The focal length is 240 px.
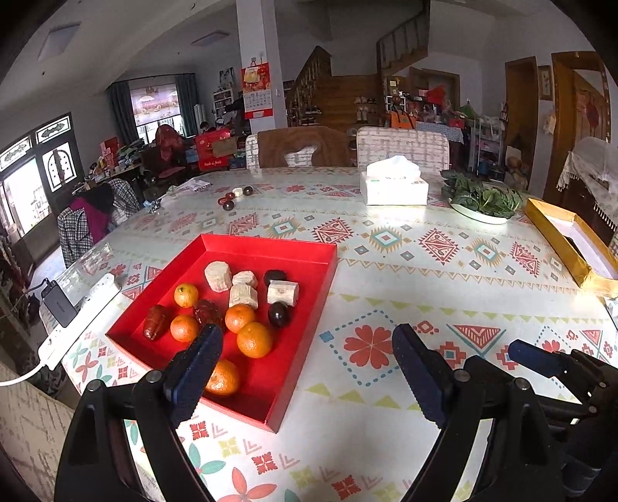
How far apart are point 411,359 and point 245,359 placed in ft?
0.592

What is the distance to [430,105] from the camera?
2.314 m

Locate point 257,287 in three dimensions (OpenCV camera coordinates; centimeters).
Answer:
(-6.7, 3.5, 30.8)

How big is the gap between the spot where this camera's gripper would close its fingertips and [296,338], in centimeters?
11.8

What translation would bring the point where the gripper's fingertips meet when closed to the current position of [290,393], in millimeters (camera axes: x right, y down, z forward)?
(-15, 79, 50)

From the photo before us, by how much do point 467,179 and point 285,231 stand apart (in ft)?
1.421

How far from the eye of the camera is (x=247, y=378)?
202 millimetres

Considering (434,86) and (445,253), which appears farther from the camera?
(434,86)

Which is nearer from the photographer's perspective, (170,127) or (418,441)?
(418,441)

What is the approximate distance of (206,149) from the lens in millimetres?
2478

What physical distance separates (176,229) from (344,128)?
11.484 ft

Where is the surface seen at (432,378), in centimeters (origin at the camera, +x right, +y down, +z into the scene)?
(4.4, 4.1, 6.7)

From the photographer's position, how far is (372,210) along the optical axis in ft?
1.541

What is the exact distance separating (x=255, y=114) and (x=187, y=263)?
2643mm

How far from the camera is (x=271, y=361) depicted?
0.712ft

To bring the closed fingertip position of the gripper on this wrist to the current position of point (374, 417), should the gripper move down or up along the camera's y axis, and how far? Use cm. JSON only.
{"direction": "down", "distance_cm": 9.8}

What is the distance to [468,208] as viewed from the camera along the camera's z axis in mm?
412

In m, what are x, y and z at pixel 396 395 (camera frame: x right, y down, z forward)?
(0.079, 0.120, 0.176)

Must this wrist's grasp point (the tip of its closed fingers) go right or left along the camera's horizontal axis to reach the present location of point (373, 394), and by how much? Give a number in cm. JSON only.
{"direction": "right", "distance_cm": 5.8}

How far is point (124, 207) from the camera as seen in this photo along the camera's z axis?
2.868ft

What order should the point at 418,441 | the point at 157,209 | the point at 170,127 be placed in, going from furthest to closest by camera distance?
1. the point at 170,127
2. the point at 157,209
3. the point at 418,441

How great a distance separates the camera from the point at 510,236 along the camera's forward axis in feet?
1.158

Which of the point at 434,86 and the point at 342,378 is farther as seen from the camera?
the point at 434,86

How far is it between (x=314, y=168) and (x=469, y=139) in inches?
152.05

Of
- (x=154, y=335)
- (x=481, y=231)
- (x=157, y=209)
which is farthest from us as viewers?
(x=157, y=209)

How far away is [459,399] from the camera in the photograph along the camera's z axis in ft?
0.179

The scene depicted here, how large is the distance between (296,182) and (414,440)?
0.654 m
